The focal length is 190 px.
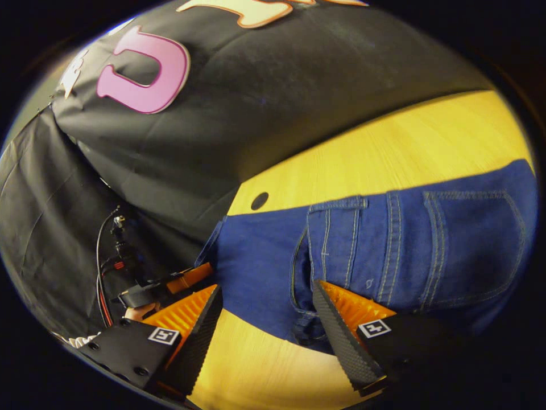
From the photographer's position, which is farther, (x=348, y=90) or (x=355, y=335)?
(x=348, y=90)

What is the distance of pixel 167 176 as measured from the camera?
0.499 m

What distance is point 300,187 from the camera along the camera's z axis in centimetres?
31.8

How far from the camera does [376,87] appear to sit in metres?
0.226

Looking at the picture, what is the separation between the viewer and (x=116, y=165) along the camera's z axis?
1.496 feet

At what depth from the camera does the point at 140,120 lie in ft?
1.096

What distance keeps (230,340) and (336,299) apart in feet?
0.678

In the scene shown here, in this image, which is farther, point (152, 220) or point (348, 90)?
point (152, 220)

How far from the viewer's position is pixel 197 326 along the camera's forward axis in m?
0.077

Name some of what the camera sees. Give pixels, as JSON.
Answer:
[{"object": "back pocket", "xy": [470, 245]}]

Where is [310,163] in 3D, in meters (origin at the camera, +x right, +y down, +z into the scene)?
(0.073, -0.093, 0.343)

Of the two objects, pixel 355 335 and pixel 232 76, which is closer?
pixel 355 335

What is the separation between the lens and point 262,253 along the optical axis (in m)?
0.279

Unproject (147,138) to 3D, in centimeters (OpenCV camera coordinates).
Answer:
(-34.4, -21.3, 38.2)

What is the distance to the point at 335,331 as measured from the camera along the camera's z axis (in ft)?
0.254

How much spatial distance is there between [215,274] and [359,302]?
30.4cm

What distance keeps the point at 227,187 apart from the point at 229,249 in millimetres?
236

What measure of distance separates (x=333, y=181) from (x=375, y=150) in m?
0.096
